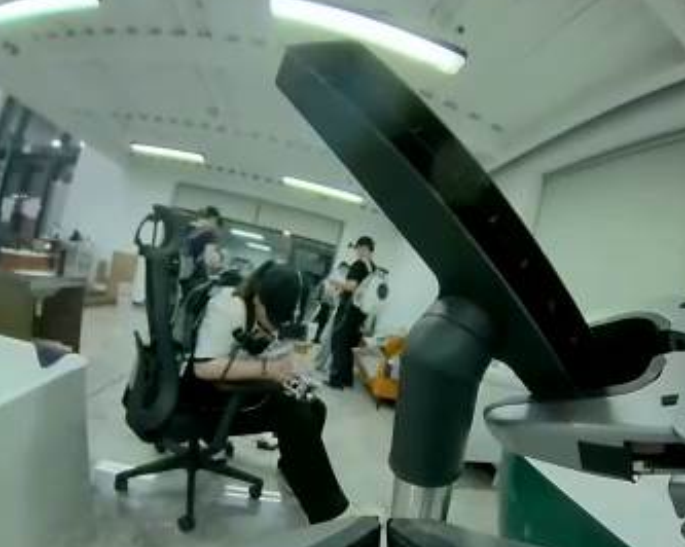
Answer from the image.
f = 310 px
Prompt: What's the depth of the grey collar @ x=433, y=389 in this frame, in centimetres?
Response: Approx. 11.4 cm.

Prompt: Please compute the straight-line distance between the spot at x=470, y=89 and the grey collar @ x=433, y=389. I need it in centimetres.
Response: Approx. 295.3 cm.

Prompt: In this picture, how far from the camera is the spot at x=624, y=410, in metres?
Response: Approx. 0.084 m.

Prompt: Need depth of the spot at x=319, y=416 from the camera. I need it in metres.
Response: Approx. 1.309 m.

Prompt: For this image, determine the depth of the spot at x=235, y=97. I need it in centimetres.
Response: Approx. 347.8 cm.

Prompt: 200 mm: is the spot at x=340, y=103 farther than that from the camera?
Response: No.

